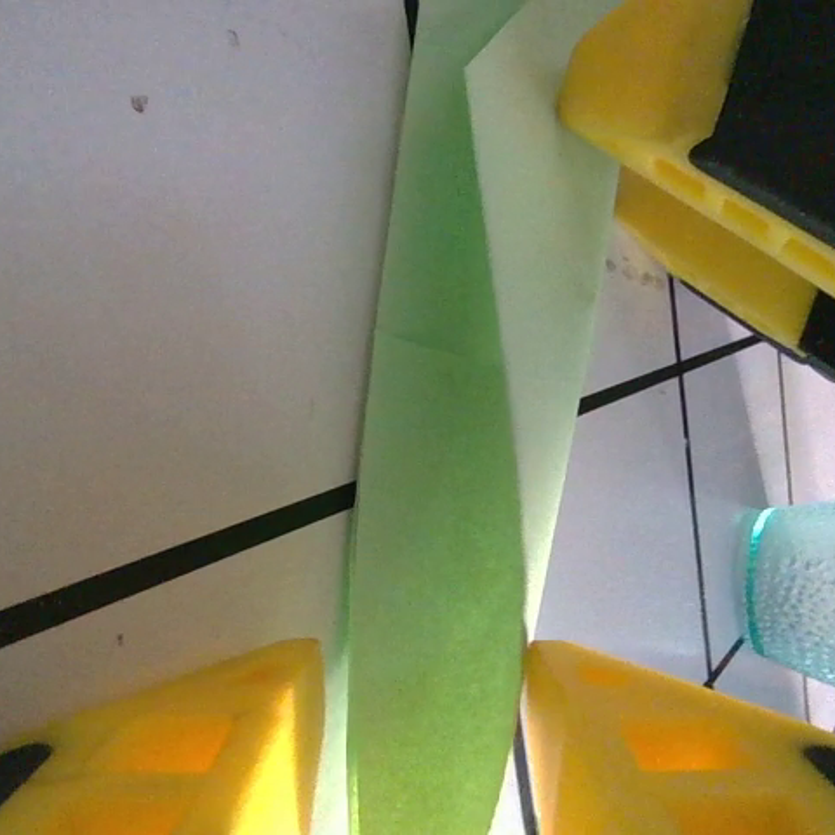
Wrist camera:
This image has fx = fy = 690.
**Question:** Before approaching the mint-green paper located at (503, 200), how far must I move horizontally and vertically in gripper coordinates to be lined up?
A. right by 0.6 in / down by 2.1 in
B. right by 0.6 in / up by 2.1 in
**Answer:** B.

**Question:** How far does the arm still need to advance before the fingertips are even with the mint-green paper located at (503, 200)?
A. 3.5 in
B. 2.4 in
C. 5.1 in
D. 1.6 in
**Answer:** B.

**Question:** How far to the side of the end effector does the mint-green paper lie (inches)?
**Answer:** right by 0.6 in

